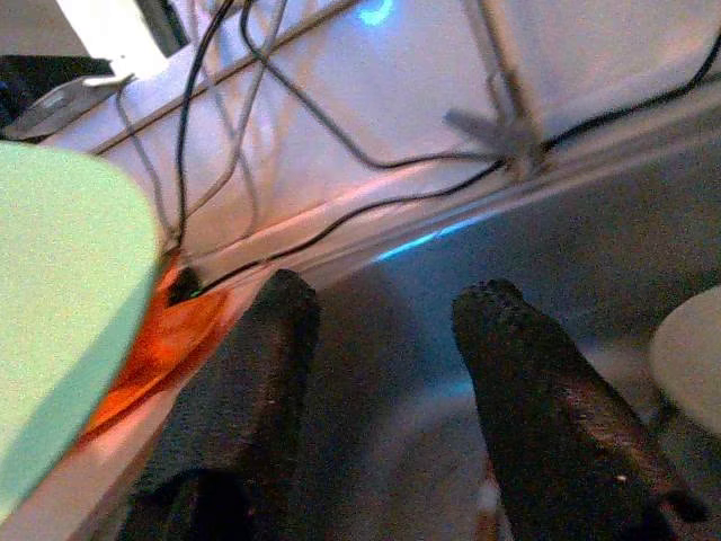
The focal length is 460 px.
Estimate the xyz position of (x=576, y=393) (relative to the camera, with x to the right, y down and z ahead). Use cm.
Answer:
(3.2, 1.9, 6.5)

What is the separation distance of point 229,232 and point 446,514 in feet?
1.24

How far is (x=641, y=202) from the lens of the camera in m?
0.34

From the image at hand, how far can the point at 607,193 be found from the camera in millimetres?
345

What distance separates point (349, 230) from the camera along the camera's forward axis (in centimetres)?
48.6

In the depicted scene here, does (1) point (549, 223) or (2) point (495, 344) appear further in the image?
(1) point (549, 223)

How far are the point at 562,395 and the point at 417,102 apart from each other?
0.41 meters

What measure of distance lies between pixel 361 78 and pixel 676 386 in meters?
0.36

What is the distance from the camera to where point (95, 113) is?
48.4cm

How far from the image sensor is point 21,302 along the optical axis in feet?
0.57

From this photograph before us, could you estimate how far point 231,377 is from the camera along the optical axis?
6.5cm

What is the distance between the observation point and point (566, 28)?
15.26 inches

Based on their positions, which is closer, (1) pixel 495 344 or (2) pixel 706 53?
(1) pixel 495 344

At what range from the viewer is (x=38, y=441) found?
14.5 centimetres

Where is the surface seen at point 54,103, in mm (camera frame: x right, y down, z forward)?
(-308, -159, 447)

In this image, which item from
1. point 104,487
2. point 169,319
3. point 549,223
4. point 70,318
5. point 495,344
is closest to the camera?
point 495,344

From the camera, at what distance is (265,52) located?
1.344 ft

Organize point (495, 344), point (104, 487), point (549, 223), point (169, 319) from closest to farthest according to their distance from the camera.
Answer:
1. point (495, 344)
2. point (104, 487)
3. point (549, 223)
4. point (169, 319)

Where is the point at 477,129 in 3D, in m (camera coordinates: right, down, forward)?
(0.093, -0.106, 0.357)

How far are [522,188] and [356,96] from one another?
0.18m

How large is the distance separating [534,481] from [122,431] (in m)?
0.33

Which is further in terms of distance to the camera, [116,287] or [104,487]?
[104,487]

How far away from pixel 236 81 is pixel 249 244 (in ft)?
0.60
